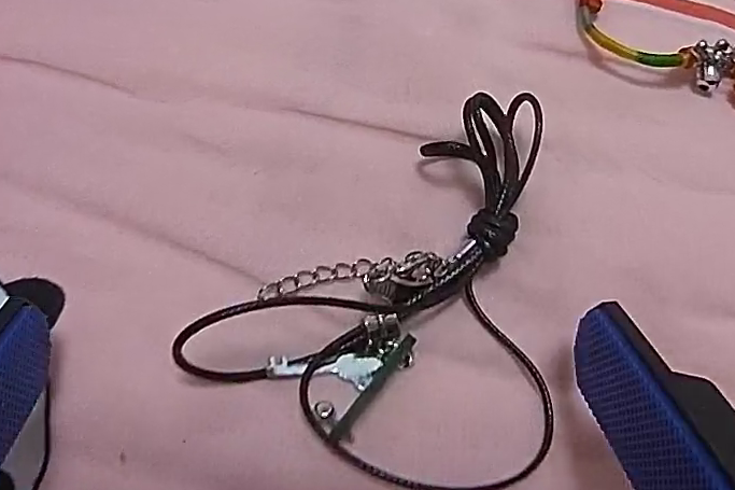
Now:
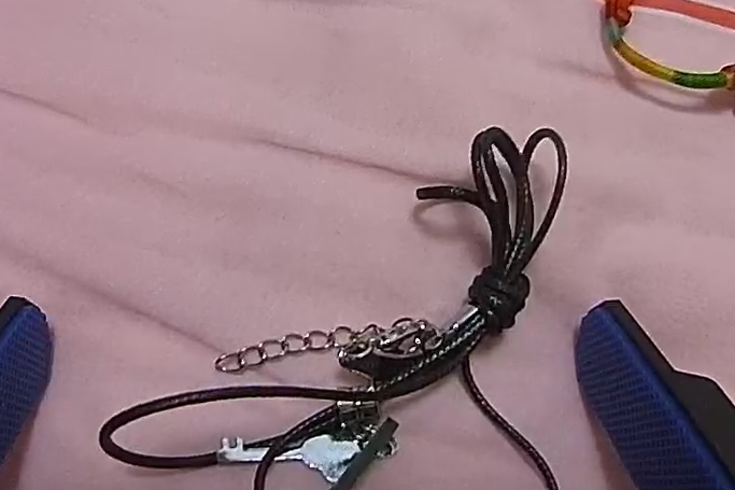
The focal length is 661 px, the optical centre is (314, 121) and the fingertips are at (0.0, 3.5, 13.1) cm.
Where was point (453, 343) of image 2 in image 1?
[457, 270]
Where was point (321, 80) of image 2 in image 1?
[338, 56]
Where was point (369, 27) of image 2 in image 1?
[377, 13]
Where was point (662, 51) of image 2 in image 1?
[628, 34]
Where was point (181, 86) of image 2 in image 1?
[217, 63]
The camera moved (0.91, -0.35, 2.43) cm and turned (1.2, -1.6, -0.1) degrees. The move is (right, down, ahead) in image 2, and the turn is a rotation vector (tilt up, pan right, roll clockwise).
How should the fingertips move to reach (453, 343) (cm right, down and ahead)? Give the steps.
In image 1: (457, 270)
Lens distortion: too large to triangulate
Depth ≈ 10.2 cm
Right of the camera ≈ 2.3 cm
Down from the camera ≈ 3.6 cm
Offset = (right, down, depth) − fingertips = (2.3, 3.6, 10.2) − (0.0, 3.5, 13.1) = (2.3, 0.1, -2.9) cm
Would the fingertips close on that exact spot? maybe
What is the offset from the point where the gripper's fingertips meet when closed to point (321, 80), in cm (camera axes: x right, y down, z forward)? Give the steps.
In image 1: (338, 56)
Lens distortion: small
With the camera's turn undone = (338, 56) rotated by (-1.2, 1.6, 0.1) degrees = (357, 70)
Disparity in x = 357 − 321 = 36 px
Pixels from centre = 357 − 314 = 43 px
Depth = (focal length × move right − pixels from centre × move ahead) ÷ disparity = (661 × 0.91 − 43 × 2.43) ÷ 36 = (601.51 − 104.49) ÷ 36 = 497.02 ÷ 36 = 13.8 cm
Right of the camera = (x − centre x) × depth ÷ focal length = (321 − 314) × 13.8 ÷ 661 = 0.1 cm
Down from the camera = (y − centre y) × depth ÷ focal length = (80 − 121) × 13.8 ÷ 661 = -0.9 cm
Offset = (right, down, depth) − fingertips = (0.1, -0.9, 13.8) − (0.0, 3.5, 13.1) = (0.1, -4.4, 0.7) cm
Would the fingertips close on that exact spot? no
